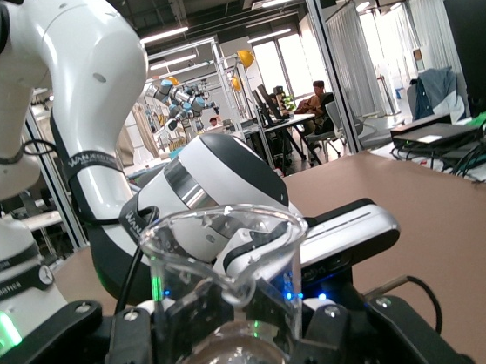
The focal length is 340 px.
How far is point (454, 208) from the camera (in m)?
0.681
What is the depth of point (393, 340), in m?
0.092
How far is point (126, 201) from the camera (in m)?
0.331
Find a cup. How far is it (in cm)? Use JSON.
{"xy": [226, 266], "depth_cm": 10.9}
